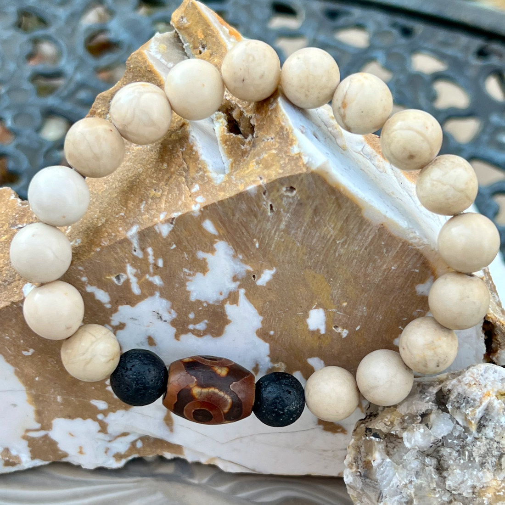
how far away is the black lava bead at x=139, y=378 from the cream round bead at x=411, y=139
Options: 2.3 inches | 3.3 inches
2.3 inches
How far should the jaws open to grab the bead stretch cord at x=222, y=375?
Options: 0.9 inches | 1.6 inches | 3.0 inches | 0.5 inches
3.0 inches
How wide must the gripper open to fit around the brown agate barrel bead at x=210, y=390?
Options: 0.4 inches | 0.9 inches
0.4 inches
